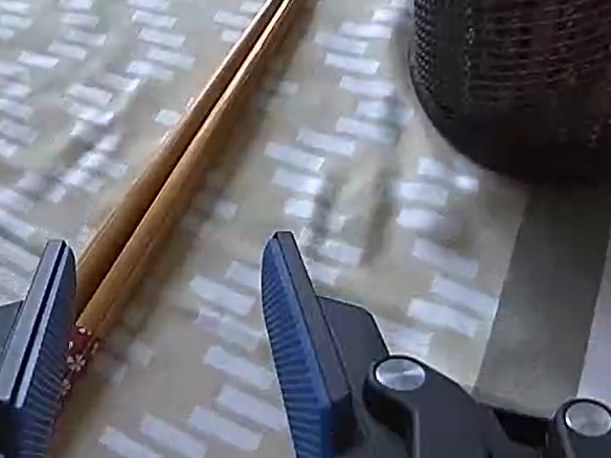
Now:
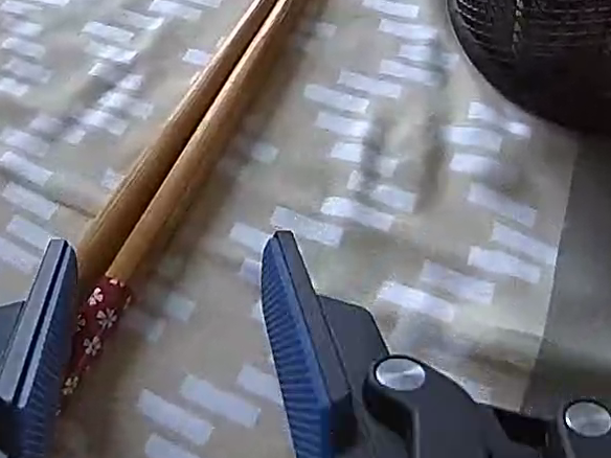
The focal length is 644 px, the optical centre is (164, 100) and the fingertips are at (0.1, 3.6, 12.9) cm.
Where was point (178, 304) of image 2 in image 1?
[139, 351]
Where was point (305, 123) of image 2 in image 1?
[263, 180]
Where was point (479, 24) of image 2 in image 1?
[431, 81]
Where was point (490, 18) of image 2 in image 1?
[439, 76]
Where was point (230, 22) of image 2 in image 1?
[200, 82]
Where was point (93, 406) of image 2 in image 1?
[64, 437]
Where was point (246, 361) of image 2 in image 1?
[198, 402]
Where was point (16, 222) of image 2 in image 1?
[2, 273]
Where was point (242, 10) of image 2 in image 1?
[212, 70]
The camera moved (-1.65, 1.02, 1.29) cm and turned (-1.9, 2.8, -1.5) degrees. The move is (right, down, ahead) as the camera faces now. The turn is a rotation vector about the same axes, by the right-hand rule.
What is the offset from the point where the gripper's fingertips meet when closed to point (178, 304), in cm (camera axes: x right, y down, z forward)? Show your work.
Match in image 1: (139, 351)
Lens distortion: noticeable, but triangulation still works here
Without the rotation = (139, 351) rotated by (1.9, -2.8, 1.5) degrees = (102, 326)
Parallax in x = 102 − 178 = -76 px
Pixels from centre = 102 − 164 = -62 px
Depth = (focal length × move right − pixels from centre × move ahead) ÷ parallax = (644 × (-1.65) − (-62) × 1.29) ÷ (-76) = (-1062.6 − (-79.98)) ÷ (-76) = -982.62 ÷ (-76) = 12.9 cm
Right of the camera = (x − centre x) × depth ÷ focal length = (178 − 164) × 12.9 ÷ 644 = 0.3 cm
Down from the camera = (y − centre y) × depth ÷ focal length = (304 − 100) × 12.9 ÷ 644 = 4.1 cm
Offset = (right, down, depth) − fingertips = (0.3, 4.1, 12.9) − (0.1, 3.6, 12.9) = (0.2, 0.5, 0.0) cm
Would the fingertips close on that exact spot? yes
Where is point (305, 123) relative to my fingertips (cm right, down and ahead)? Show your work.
Match in image 1: (263, 180)
Lens distortion: small
Without the rotation = (263, 180) rotated by (1.9, -2.8, 1.5) degrees = (229, 160)
Parallax in x = 229 − 305 = -76 px
Pixels from centre = 229 − 164 = 65 px
Depth = (focal length × move right − pixels from centre × move ahead) ÷ parallax = (644 × (-1.65) − 65 × 1.29) ÷ (-76) = (-1062.6 − 83.85) ÷ (-76) = -1146.45 ÷ (-76) = 15.1 cm
Right of the camera = (x − centre x) × depth ÷ focal length = (305 − 164) × 15.1 ÷ 644 = 3.3 cm
Down from the camera = (y − centre y) × depth ÷ focal length = (123 − 100) × 15.1 ÷ 644 = 0.5 cm
Offset = (right, down, depth) − fingertips = (3.3, 0.5, 15.1) − (0.1, 3.6, 12.9) = (3.2, -3.1, 2.2) cm
Would the fingertips close on that exact spot? no
